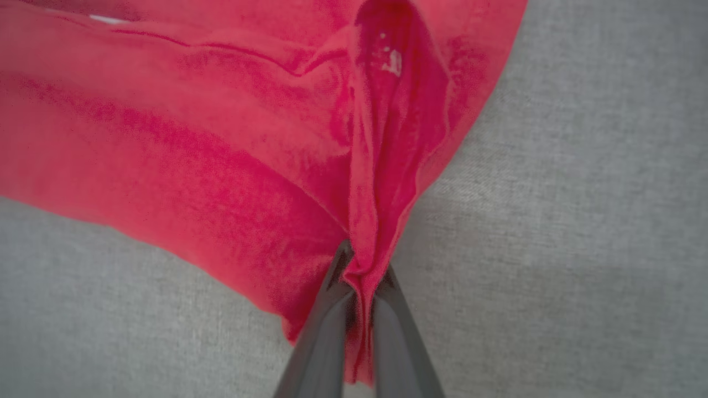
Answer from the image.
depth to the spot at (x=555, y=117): 3.8 inches
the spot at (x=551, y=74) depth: 3.9 inches
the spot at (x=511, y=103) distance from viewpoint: 3.9 inches
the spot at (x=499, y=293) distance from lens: 3.8 inches
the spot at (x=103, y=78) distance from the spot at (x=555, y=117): 7.0 inches
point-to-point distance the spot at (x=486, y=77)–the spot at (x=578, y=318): 3.5 inches
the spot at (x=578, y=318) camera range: 3.7 inches
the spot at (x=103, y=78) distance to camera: 4.3 inches
